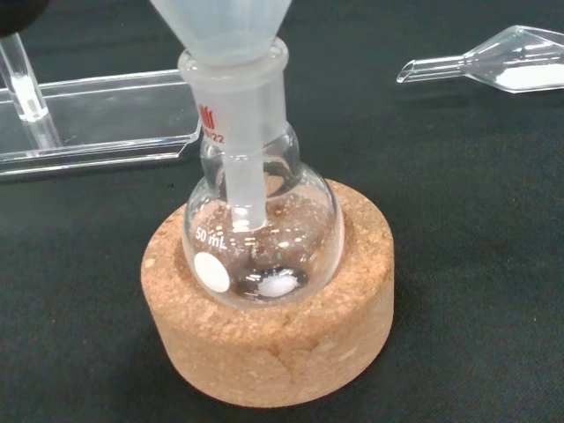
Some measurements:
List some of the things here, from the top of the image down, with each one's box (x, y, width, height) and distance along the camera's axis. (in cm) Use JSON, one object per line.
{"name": "white plastic funnel", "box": [152, 0, 139, 66], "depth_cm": 12.1}
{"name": "glass weighing funnel", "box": [152, 0, 192, 308], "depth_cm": 14.6}
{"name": "glass weighing funnel", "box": [397, 26, 167, 67], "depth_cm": 28.9}
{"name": "clear glass tube", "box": [0, 33, 61, 116], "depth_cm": 29.4}
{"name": "clear plastic tray", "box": [0, 70, 200, 106], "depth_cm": 30.5}
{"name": "glass round-bottom flask", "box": [183, 125, 161, 183], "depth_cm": 14.7}
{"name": "cork ring stand", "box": [141, 182, 253, 226], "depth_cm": 14.1}

